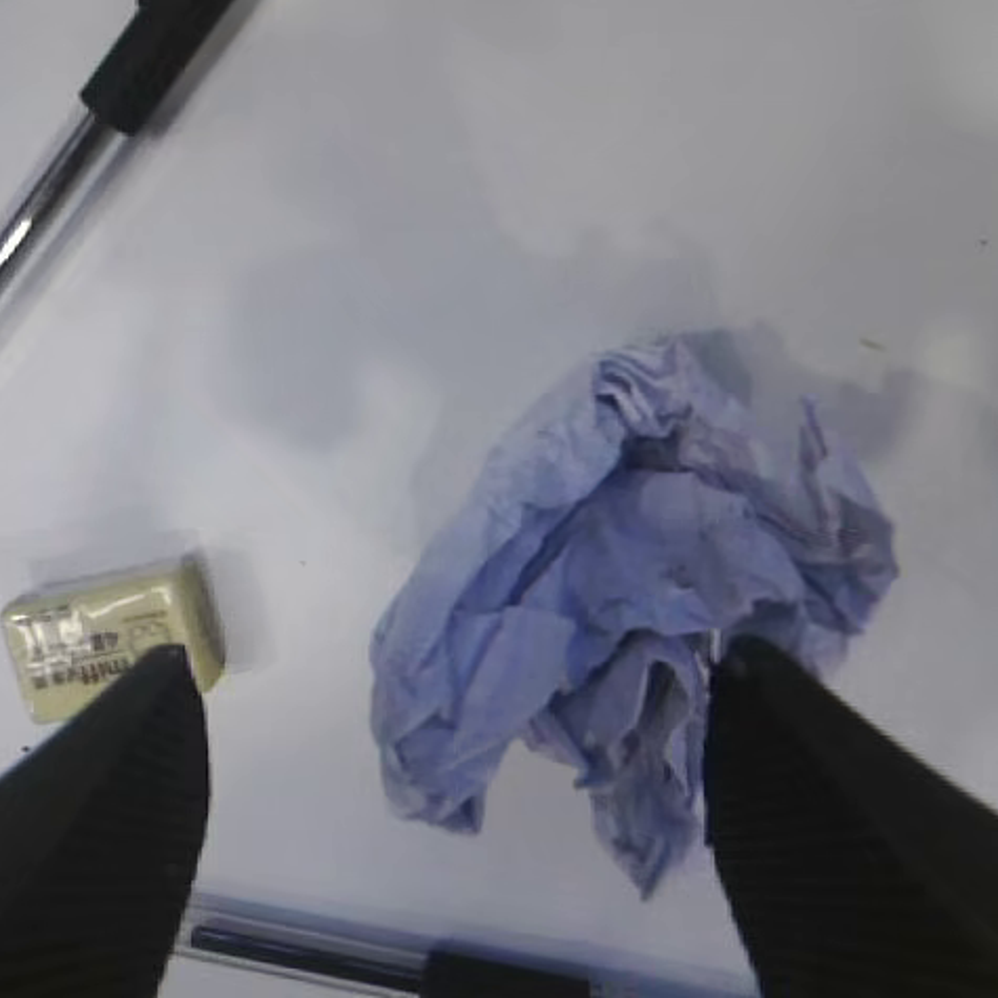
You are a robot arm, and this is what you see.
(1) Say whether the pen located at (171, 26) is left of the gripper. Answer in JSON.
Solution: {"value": true}
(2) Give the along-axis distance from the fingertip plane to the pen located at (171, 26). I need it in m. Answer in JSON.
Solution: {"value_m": 0.072}
